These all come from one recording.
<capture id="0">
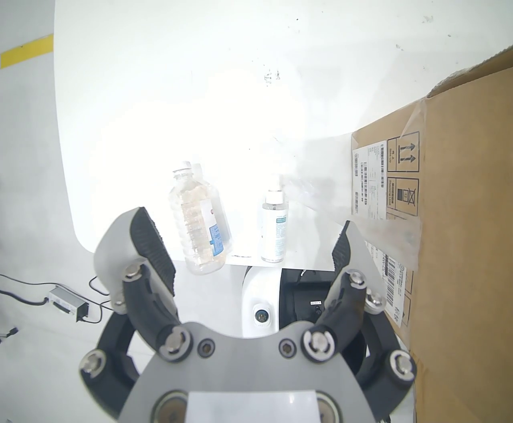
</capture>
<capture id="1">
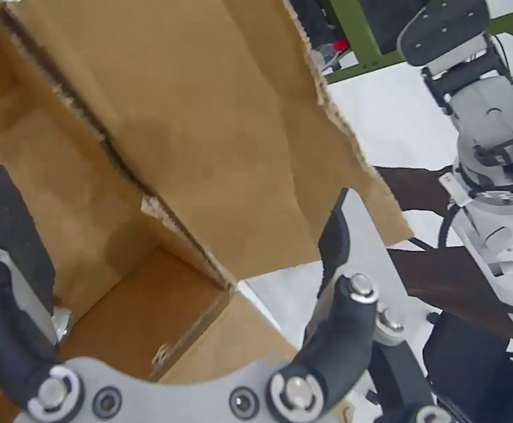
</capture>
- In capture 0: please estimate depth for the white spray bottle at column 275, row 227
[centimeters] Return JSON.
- {"result_cm": 30.0}
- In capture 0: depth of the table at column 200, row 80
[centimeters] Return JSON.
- {"result_cm": 30.4}
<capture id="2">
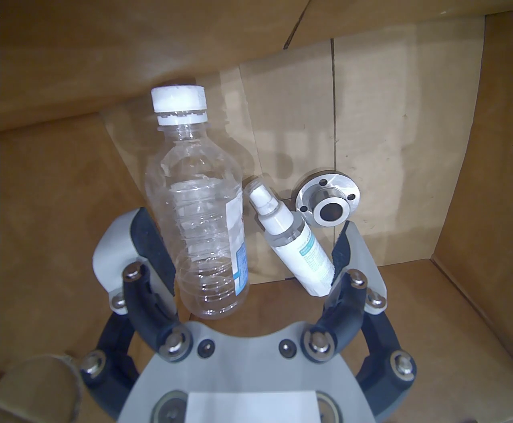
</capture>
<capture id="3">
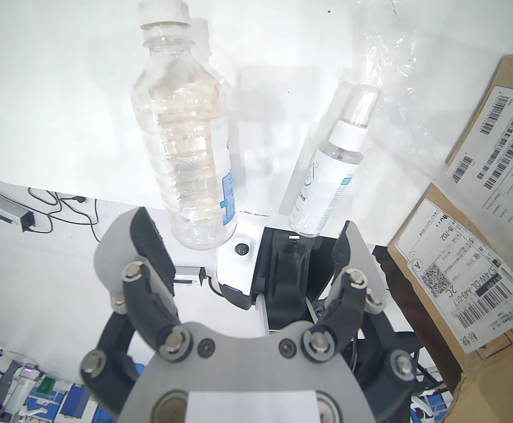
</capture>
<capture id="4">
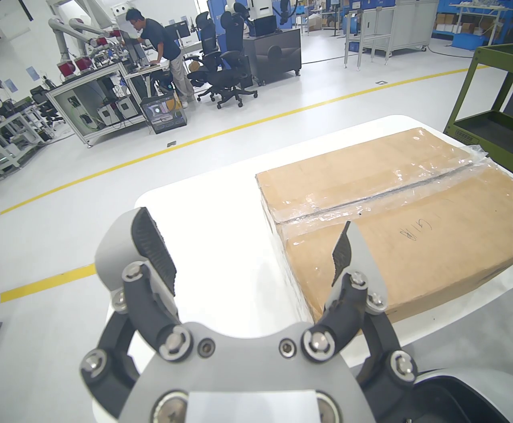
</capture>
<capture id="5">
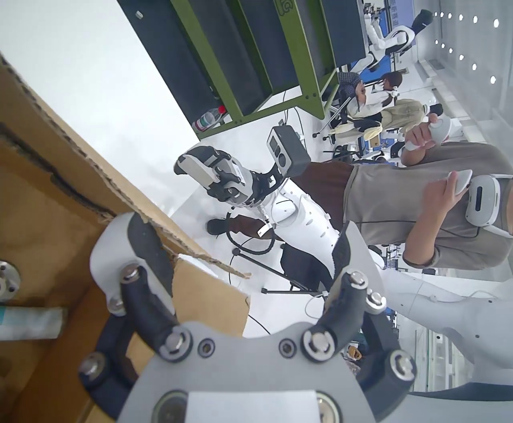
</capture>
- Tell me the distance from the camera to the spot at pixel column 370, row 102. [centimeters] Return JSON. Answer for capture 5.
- {"result_cm": 248.9}
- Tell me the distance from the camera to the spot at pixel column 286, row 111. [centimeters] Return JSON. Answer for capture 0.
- {"result_cm": 29.6}
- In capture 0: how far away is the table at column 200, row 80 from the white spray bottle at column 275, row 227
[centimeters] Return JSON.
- {"result_cm": 26.8}
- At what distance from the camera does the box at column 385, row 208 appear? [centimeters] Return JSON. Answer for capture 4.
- {"result_cm": 21.9}
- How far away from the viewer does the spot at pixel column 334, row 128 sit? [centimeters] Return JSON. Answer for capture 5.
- {"result_cm": 297.0}
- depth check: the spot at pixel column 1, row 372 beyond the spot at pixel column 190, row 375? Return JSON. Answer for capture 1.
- {"result": false}
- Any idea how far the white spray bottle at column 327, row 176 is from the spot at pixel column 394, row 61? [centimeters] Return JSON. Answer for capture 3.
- {"result_cm": 10.4}
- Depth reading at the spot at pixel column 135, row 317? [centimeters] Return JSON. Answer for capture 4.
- {"result_cm": 6.9}
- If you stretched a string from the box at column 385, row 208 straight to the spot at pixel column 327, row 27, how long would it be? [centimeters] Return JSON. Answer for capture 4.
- {"result_cm": 869.3}
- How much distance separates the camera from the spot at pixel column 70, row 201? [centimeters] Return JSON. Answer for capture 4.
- {"result_cm": 201.5}
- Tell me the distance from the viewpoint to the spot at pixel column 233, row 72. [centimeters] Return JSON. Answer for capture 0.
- {"result_cm": 29.5}
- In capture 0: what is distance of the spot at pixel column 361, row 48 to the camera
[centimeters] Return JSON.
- {"result_cm": 26.4}
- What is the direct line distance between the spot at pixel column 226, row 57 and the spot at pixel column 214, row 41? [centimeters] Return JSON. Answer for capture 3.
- {"result_cm": 1.3}
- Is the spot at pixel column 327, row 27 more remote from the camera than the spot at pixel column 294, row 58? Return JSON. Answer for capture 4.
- {"result": true}
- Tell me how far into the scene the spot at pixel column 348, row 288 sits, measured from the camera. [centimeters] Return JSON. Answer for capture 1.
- {"result_cm": 9.2}
